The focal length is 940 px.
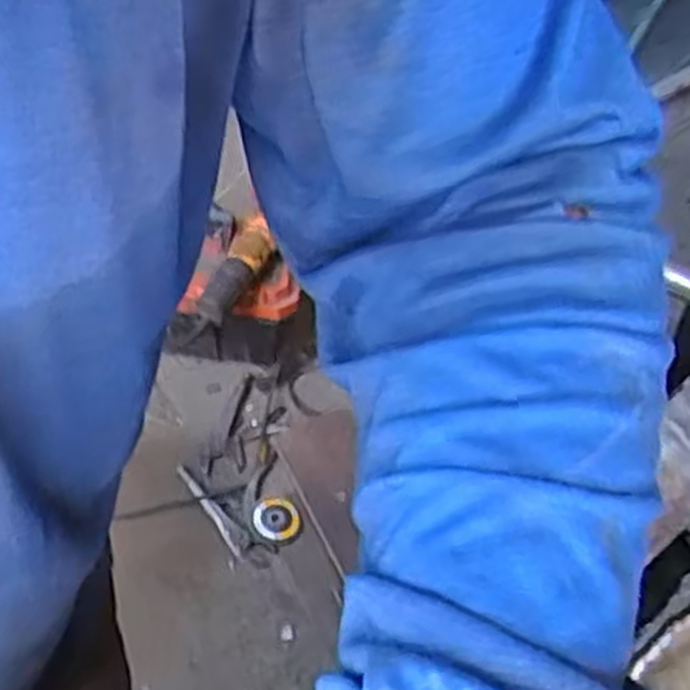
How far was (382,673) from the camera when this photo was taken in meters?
0.215

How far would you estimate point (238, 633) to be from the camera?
4.610 feet

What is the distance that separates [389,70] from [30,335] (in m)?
0.132

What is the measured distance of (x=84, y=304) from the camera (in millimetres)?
281

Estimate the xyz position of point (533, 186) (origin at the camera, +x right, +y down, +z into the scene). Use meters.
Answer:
(0.058, -0.049, 0.300)

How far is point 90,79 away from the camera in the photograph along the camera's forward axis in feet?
0.758

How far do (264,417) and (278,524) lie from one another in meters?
0.233

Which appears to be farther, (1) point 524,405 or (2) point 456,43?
(2) point 456,43

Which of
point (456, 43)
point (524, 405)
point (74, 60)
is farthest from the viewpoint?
point (456, 43)

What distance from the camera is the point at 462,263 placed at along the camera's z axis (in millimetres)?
295

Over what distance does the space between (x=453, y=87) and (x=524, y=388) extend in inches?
3.82

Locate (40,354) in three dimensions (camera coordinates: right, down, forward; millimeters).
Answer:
(-93, 3, 283)

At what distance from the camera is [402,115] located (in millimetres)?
294

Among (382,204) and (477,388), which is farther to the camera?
(382,204)

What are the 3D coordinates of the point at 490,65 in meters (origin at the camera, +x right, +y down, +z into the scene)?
(0.044, -0.085, 0.295)

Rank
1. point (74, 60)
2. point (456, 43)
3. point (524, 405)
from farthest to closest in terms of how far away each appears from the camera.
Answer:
point (456, 43)
point (524, 405)
point (74, 60)

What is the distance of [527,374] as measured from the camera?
0.266 m

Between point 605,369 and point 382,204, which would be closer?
point 605,369

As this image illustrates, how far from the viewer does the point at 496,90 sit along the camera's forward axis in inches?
11.70

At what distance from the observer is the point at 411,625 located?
0.752 feet

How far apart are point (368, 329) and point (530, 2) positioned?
114 mm

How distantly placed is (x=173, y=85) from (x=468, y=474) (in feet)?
0.437

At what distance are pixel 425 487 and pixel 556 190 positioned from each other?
0.342 feet
